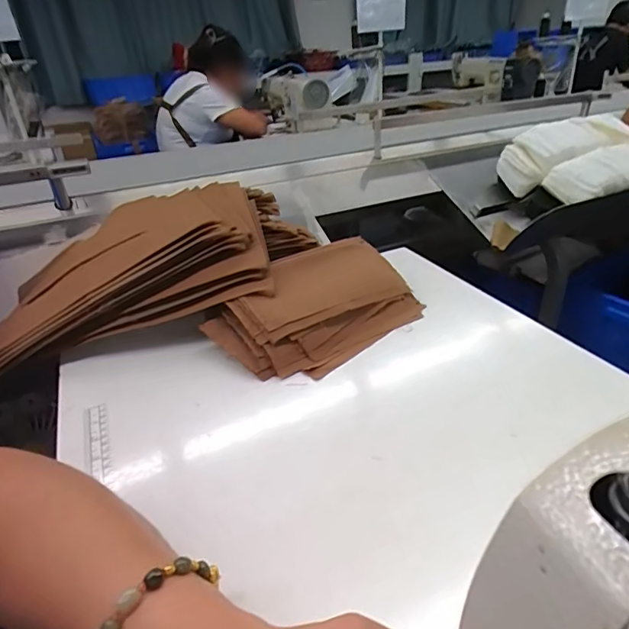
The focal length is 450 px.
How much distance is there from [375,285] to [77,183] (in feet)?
2.129

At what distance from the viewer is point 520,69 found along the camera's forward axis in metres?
2.221

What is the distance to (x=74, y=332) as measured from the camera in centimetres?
51.7

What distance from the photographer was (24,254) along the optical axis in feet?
2.509

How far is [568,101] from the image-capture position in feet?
4.224

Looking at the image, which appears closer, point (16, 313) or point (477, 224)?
point (16, 313)

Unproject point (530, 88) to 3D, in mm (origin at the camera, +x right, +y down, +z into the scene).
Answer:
(1090, -1140, 2263)

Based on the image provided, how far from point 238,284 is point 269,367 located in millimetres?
115

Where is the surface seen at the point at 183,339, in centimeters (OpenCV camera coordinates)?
(-15.9, 3.0, 54.7)

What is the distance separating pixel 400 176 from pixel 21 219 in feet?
2.617

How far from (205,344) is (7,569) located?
309 millimetres

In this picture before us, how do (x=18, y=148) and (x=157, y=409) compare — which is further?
(x=18, y=148)

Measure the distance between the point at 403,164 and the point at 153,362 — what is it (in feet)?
2.697

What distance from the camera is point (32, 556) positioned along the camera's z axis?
25.5 centimetres

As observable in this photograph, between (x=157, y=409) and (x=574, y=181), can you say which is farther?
(x=574, y=181)

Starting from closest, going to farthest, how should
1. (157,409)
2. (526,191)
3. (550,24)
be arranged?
1. (157,409)
2. (526,191)
3. (550,24)

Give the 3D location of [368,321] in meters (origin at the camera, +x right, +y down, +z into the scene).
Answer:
(0.066, 0.009, 0.549)

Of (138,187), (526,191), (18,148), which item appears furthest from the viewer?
(18,148)

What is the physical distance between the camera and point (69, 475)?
311 mm

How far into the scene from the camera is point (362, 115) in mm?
1898

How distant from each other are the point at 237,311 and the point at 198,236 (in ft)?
0.359

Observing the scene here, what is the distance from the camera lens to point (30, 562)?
0.254 m

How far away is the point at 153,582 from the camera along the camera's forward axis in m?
0.245
